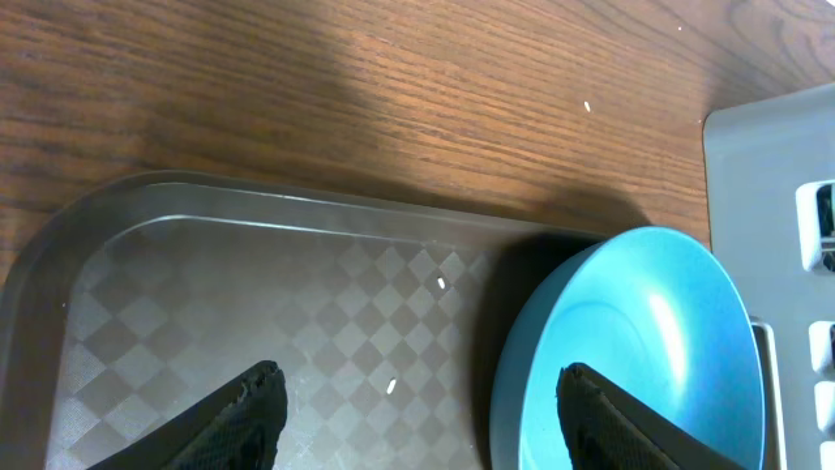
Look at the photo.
<question>Measured only along the gripper's pointing direction, how far away from the fingertips is the light-blue cup?
Options: 33 centimeters | 68 centimeters | 8 centimeters | 16 centimeters</question>
<answer>16 centimeters</answer>
<question>Compute the lateral displacement of the light-blue cup from the center of the fingertips.
Options: left 14 centimeters | right 14 centimeters</question>
<answer>right 14 centimeters</answer>
